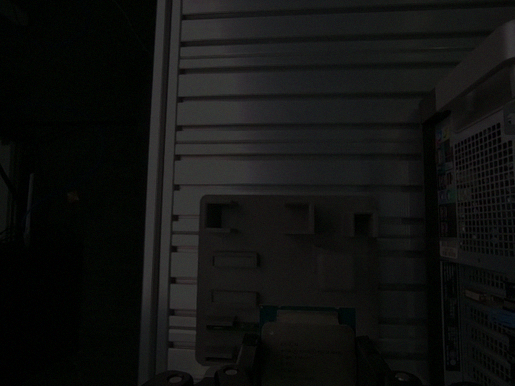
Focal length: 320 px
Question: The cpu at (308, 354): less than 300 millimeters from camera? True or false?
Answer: True.

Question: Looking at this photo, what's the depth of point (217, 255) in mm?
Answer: 385

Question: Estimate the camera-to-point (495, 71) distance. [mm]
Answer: 250

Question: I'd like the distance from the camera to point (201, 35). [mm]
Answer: 427

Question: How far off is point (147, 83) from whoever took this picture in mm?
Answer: 1295

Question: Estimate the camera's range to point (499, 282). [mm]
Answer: 283

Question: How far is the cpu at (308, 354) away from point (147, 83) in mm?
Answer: 1356

